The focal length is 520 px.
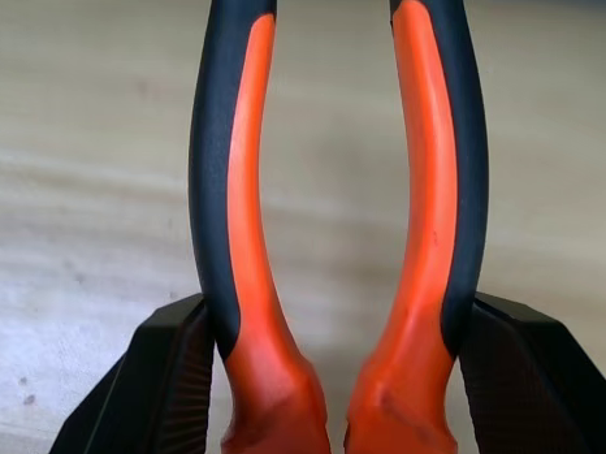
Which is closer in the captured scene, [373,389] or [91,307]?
[373,389]

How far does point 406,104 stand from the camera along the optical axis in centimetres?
9.7

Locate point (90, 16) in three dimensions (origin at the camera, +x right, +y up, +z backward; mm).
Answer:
(-84, 83, -203)

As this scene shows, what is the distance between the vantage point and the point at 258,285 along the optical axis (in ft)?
0.28

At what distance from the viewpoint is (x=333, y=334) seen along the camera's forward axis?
0.540 ft

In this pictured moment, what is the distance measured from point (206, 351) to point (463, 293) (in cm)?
4.4

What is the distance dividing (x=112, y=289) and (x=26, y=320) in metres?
0.03

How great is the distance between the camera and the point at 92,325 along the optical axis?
0.16 meters

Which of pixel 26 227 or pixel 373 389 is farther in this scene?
pixel 26 227

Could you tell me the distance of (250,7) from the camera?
0.297 feet

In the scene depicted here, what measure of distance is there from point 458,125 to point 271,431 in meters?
0.06

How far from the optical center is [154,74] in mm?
197

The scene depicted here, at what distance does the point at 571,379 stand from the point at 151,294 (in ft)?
0.43

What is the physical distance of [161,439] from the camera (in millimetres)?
61

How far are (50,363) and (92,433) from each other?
109mm

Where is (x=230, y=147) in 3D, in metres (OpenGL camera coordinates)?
(-0.012, 0.013, -0.089)

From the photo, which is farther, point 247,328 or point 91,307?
point 91,307

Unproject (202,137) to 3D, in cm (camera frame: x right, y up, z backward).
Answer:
(-1.8, 1.5, -8.9)

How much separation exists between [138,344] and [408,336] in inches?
1.71

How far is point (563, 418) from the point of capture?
0.207 feet

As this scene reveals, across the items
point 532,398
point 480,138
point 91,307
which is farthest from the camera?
point 91,307

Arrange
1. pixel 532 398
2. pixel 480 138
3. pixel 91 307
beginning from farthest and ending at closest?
pixel 91 307 → pixel 480 138 → pixel 532 398

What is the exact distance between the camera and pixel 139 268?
0.17 m
